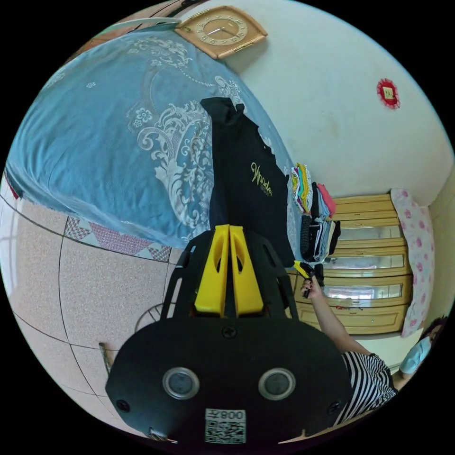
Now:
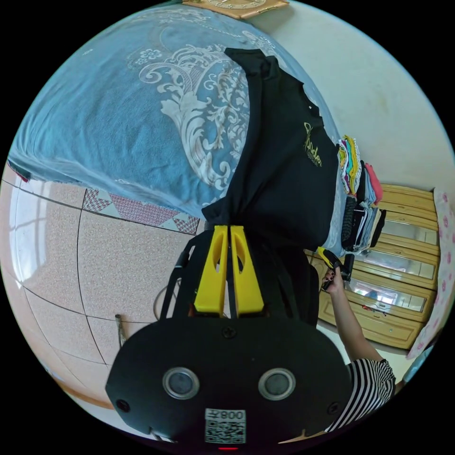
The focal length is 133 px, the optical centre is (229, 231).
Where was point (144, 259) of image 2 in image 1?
[123, 286]
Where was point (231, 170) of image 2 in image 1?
[199, 215]
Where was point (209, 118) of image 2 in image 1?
[185, 180]
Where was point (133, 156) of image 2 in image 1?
[140, 208]
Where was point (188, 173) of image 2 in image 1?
[173, 219]
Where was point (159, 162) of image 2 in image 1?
[156, 213]
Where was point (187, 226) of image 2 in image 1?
[161, 254]
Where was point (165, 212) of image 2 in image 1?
[140, 242]
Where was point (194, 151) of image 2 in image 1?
[177, 205]
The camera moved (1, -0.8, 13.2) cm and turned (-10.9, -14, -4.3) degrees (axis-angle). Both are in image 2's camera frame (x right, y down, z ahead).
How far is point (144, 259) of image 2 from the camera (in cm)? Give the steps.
Match in image 1: (123, 286)
Lens distortion: too large to triangulate
Depth ~ 74.5 cm
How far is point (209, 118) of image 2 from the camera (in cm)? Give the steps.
Match in image 1: (185, 180)
Lens distortion: too large to triangulate
Depth ~ 18.0 cm
